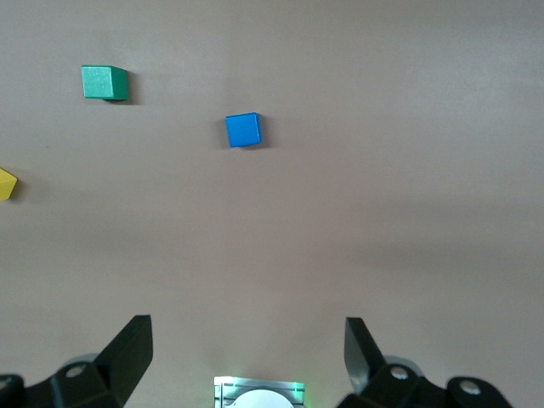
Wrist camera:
| sideways alignment to the blue cube @ (242, 127) | left: 36mm |
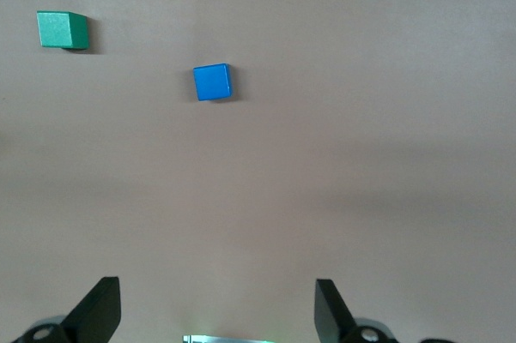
| sideways alignment to the blue cube @ (213, 83) | left: 31mm |
